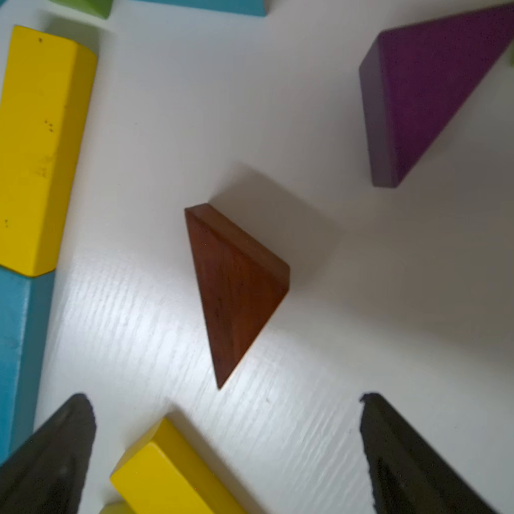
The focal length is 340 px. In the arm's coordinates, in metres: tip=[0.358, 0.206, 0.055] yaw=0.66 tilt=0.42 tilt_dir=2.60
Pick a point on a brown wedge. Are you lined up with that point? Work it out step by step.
Brown wedge: at (236, 287)
Spot straight below the gripper: (230, 384)
Error right in the picture ~ 0.001 m
Error up in the picture ~ 0.031 m
Picture right, in the arm's axes = (cos(yaw), sin(yaw)) = (cos(0.66), sin(0.66)) = (0.790, 0.613)
Picture up, in the arm's axes = (-sin(yaw), cos(yaw)) = (-0.613, 0.790)
Move = error right * picture right + error up * picture up = 0.001 * (0.790, 0.613) + 0.031 * (-0.613, 0.790) = (-0.018, 0.025) m
Target = tip + move = (0.358, 0.206) + (-0.018, 0.025) = (0.340, 0.231) m
Distance to move = sqrt((-0.018)**2 + 0.025**2) = 0.031 m
Lined up (within 0.02 m)? 0.031 >= 0.02, so no
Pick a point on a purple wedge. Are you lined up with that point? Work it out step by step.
Purple wedge: at (421, 85)
Spot straight below the gripper: (230, 384)
Error right in the picture ~ 0.053 m
Error up in the picture ~ 0.088 m
Picture right, in the arm's axes = (cos(yaw), sin(yaw)) = (cos(0.66), sin(0.66)) = (0.790, 0.613)
Picture up, in the arm's axes = (-sin(yaw), cos(yaw)) = (-0.613, 0.790)
Move = error right * picture right + error up * picture up = 0.053 * (0.790, 0.613) + 0.088 * (-0.613, 0.790) = (-0.012, 0.102) m
Target = tip + move = (0.358, 0.206) + (-0.012, 0.102) = (0.346, 0.308) m
Distance to move = sqrt((-0.012)**2 + 0.102**2) = 0.103 m
Lined up (within 0.02 m)? 0.103 >= 0.02, so no
